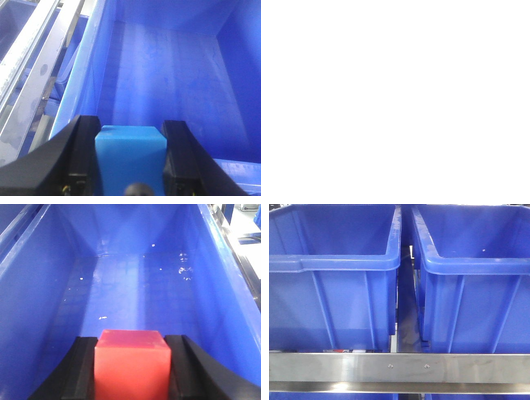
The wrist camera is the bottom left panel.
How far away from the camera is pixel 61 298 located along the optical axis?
484mm

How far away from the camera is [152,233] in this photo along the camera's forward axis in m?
0.533

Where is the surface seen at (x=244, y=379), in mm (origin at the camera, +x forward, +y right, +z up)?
(71, 40, -30)

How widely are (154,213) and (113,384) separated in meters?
0.473

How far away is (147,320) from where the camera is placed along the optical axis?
1.388ft

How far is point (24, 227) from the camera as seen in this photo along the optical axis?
0.433 metres

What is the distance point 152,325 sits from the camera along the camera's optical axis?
1.361ft

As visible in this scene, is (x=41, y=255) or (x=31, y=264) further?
(x=41, y=255)

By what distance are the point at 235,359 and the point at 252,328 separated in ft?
0.195

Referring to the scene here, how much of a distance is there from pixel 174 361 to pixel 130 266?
468 millimetres

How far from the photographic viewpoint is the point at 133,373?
9.0cm

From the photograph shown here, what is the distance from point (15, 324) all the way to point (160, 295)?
0.950ft

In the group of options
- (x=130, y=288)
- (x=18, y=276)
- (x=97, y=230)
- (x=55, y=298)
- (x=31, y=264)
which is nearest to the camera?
(x=18, y=276)

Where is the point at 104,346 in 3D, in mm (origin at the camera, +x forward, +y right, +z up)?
(91, -11, -23)

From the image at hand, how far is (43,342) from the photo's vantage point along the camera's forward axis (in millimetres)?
399

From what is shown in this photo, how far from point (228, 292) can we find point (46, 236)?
0.375m

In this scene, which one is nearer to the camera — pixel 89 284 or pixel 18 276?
pixel 18 276

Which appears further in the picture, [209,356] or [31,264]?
[31,264]

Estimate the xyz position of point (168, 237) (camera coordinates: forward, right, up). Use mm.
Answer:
(538, 102, 152)

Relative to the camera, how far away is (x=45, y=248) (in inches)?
16.89

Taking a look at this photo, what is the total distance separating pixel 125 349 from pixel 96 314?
368 millimetres

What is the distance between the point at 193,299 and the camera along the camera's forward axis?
1.465 feet

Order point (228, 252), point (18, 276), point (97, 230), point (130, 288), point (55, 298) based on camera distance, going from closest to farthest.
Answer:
point (228, 252) → point (18, 276) → point (55, 298) → point (130, 288) → point (97, 230)
